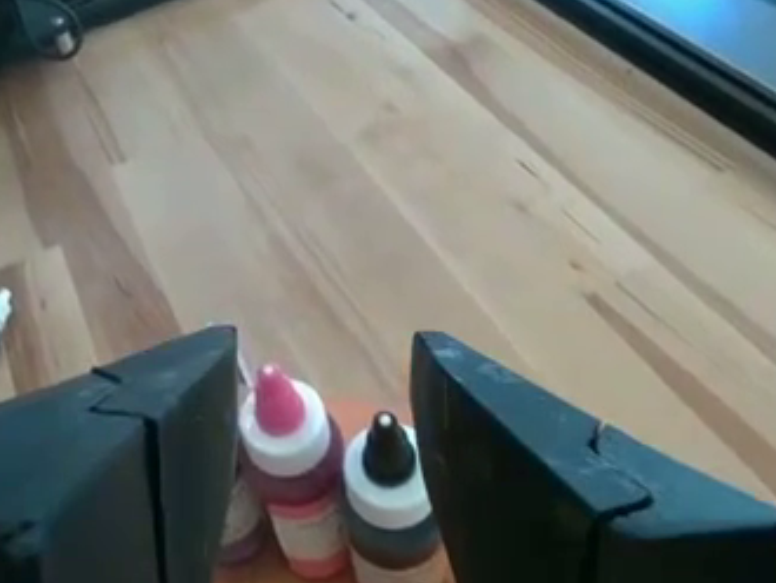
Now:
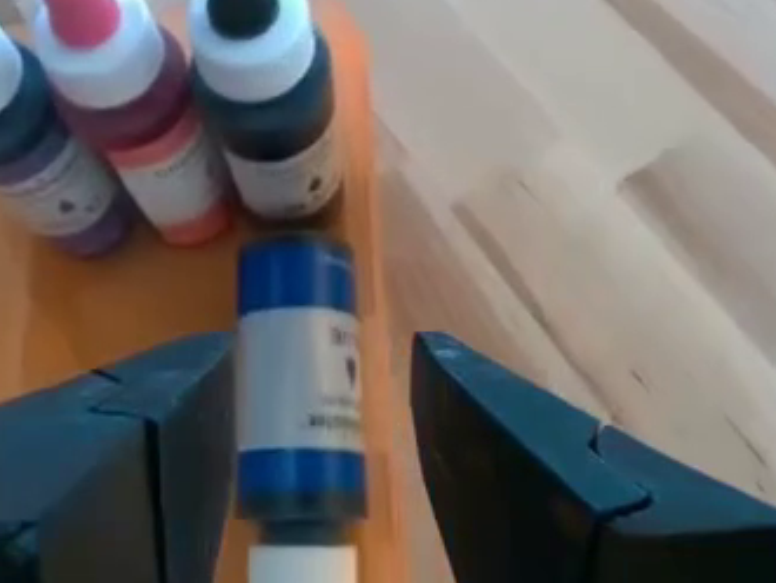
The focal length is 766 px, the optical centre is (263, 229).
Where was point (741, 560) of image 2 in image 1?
on the gripper
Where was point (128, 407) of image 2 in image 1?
on the gripper
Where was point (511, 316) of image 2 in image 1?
out of view
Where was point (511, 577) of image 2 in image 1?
on the gripper
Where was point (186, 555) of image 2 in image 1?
on the gripper
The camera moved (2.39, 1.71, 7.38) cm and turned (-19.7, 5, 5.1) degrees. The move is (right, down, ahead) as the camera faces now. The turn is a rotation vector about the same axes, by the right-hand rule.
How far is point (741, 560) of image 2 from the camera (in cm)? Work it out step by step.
Match in image 1: it moves with the camera, so can't triangulate
Estimated depth ≈ 4.4 cm
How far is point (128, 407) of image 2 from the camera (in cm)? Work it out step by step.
Match in image 1: it moves with the camera, so can't triangulate
Estimated depth ≈ 7.0 cm
